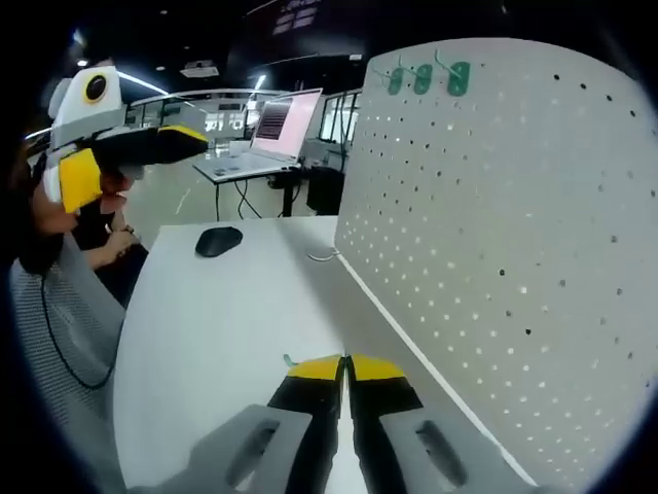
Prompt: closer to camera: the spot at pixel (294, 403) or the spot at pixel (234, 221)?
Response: the spot at pixel (294, 403)

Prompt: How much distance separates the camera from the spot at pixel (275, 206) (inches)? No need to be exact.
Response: 106 inches

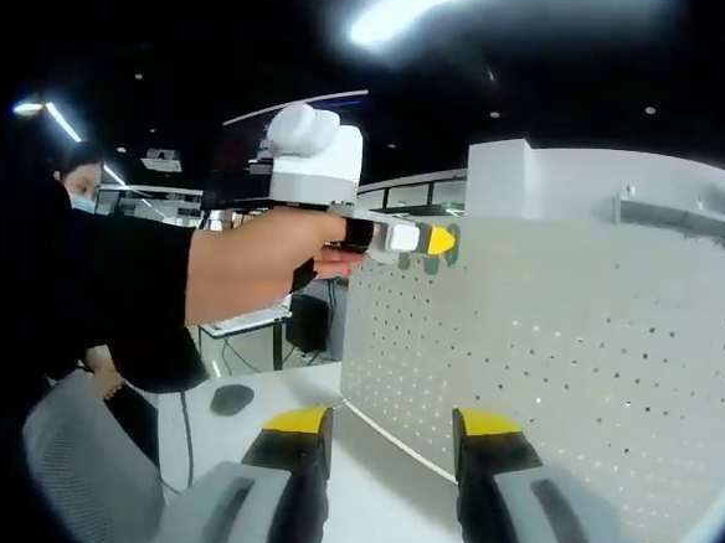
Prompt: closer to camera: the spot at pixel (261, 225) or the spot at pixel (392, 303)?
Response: the spot at pixel (261, 225)

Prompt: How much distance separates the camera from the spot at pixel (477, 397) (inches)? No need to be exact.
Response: 11 inches

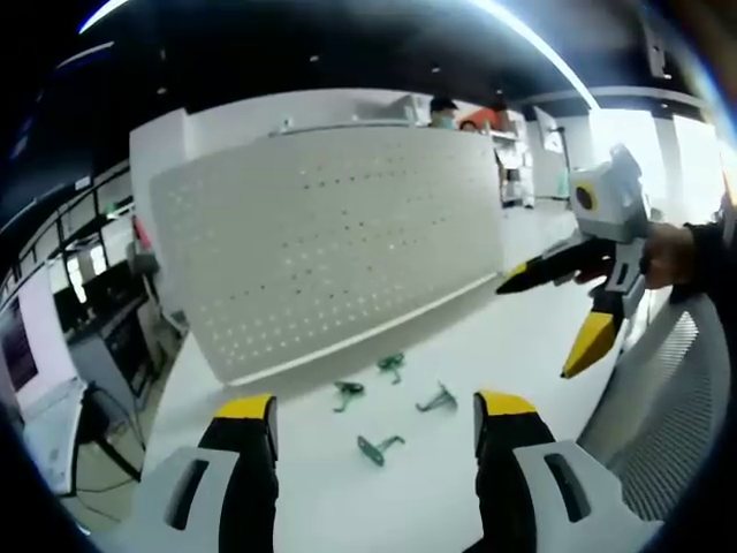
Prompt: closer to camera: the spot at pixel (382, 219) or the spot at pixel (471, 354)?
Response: the spot at pixel (471, 354)

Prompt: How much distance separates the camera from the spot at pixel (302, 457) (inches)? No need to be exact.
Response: 9 inches

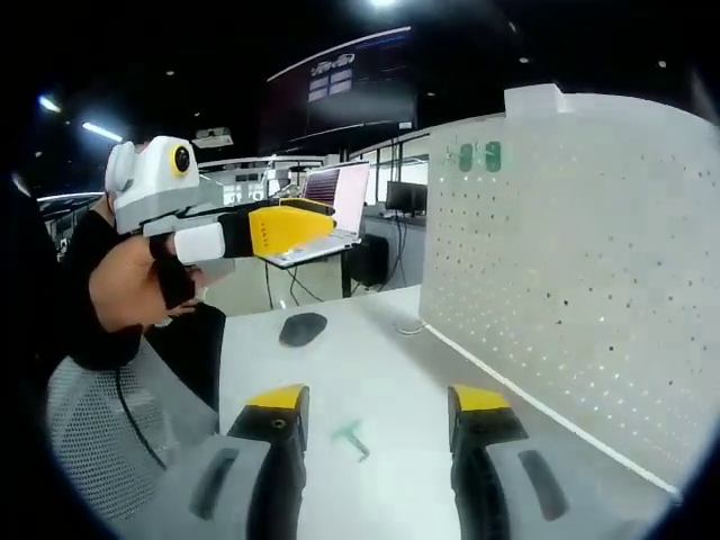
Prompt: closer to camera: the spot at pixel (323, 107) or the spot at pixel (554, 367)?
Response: the spot at pixel (554, 367)

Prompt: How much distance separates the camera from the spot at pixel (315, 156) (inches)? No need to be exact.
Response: 199 inches

